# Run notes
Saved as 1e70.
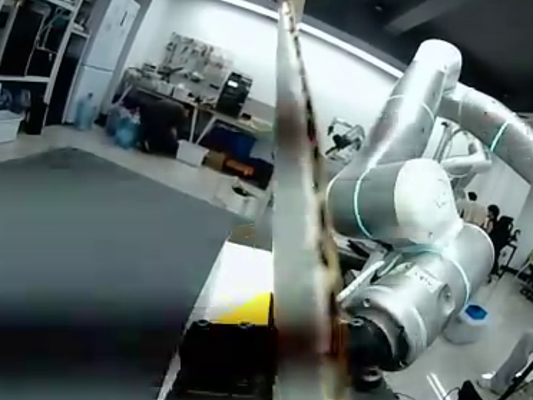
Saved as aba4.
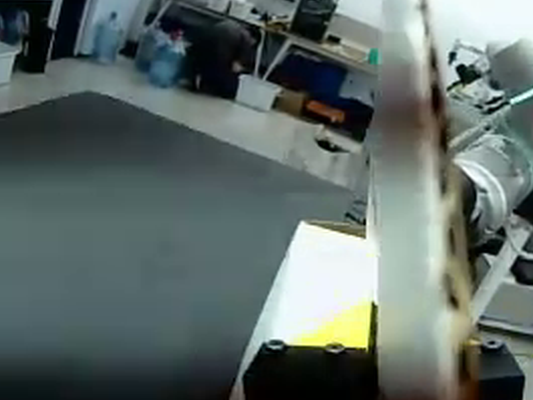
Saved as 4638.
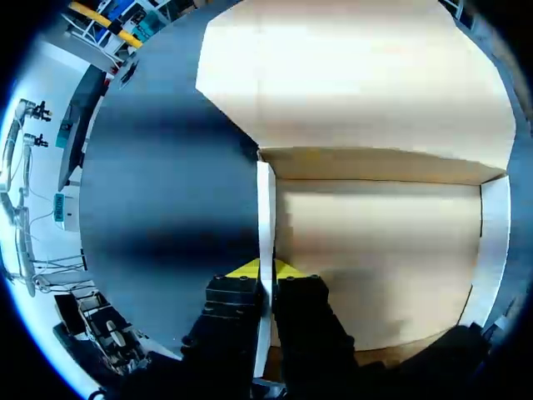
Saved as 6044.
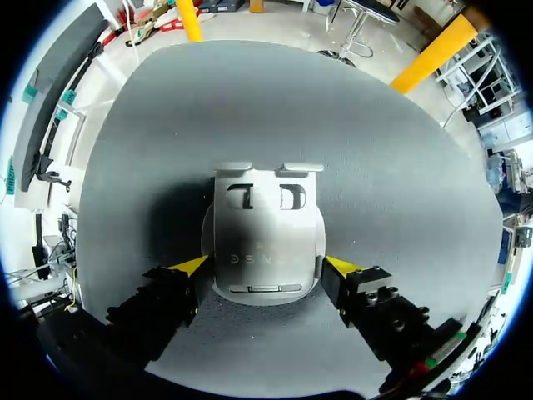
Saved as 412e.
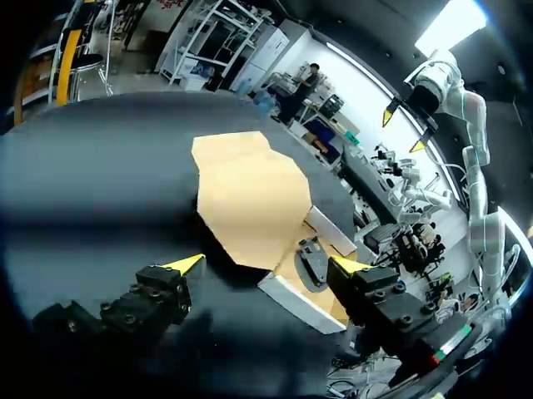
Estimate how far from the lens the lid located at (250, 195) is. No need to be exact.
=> 0.2 m
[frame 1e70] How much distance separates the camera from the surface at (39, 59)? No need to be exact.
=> 2.4 m
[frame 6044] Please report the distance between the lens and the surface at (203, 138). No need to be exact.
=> 0.1 m
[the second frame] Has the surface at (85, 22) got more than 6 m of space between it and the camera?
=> no
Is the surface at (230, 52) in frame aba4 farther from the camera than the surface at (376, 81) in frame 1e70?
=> no
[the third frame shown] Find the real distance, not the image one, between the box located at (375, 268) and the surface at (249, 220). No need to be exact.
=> 0.1 m
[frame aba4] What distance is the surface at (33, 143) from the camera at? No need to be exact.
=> 0.5 m
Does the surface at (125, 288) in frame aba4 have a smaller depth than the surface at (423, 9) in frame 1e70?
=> yes
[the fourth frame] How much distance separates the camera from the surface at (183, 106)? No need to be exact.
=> 0.1 m
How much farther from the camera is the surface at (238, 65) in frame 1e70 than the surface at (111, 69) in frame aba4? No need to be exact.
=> 0.8 m
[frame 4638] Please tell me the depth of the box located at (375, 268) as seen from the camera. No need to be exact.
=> 0.1 m
